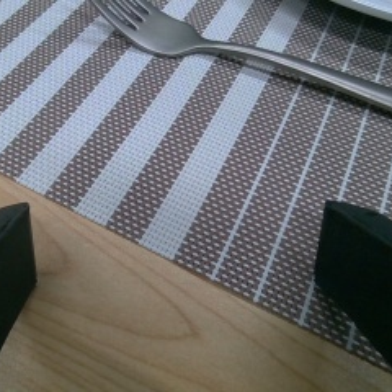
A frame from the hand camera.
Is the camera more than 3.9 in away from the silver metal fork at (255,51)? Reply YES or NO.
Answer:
YES.
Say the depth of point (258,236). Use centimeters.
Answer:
The camera is 11.1 cm from point (258,236).
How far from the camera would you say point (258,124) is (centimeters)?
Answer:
Somewhere near 13.3 cm.
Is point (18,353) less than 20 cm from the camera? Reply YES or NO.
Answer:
YES.
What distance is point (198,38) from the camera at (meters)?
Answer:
0.148 m from the camera.
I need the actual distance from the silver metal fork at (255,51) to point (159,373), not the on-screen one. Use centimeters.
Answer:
Approximately 11.9 cm.
